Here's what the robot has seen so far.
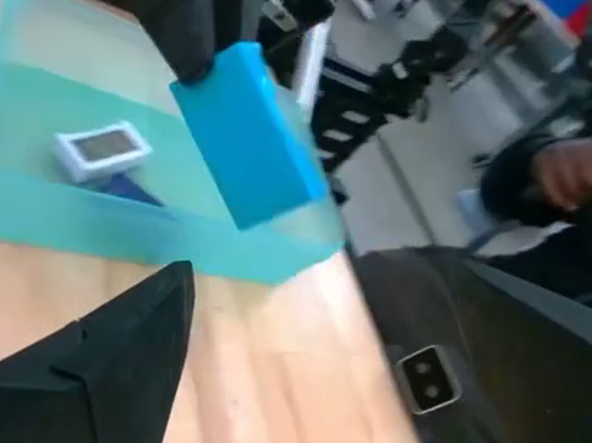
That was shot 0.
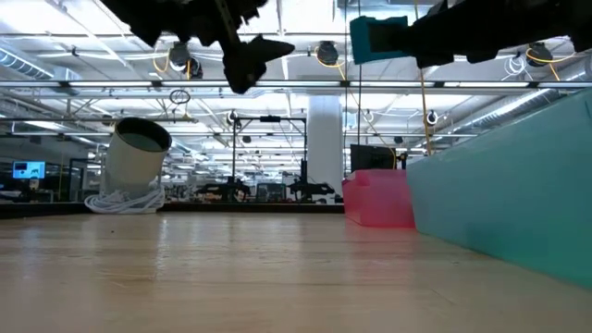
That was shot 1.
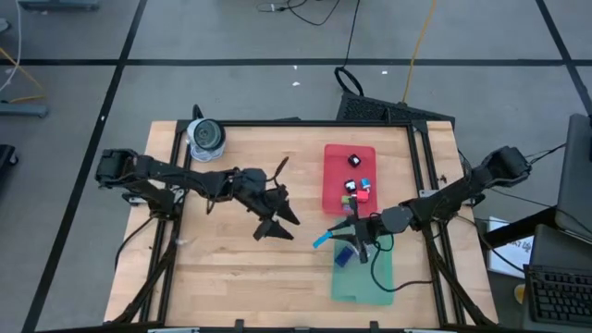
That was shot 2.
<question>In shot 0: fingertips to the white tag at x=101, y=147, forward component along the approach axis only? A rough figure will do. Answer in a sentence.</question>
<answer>I'd say 22 centimetres.</answer>
